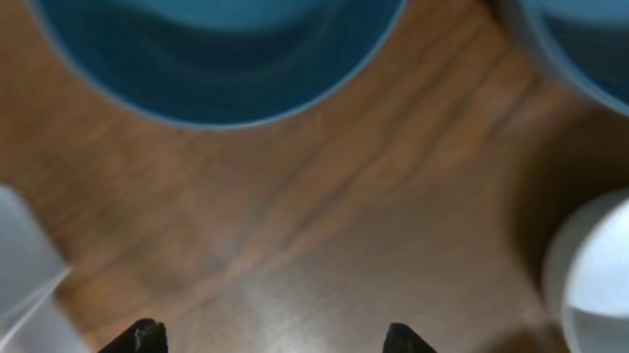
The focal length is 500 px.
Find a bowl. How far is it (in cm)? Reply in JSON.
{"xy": [216, 6], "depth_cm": 26.4}
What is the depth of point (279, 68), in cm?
26.5
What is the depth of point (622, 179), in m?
0.268
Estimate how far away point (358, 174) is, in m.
0.274
